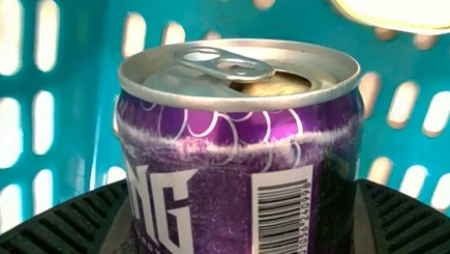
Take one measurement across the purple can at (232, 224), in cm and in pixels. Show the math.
Actual size ≈ 5.2 cm
Opposite edges: (135, 224), (351, 224)
Size in pixels = 351 - 135 = 216 px
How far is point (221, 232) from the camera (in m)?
0.084
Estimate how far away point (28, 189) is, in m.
0.156
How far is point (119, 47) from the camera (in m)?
0.173
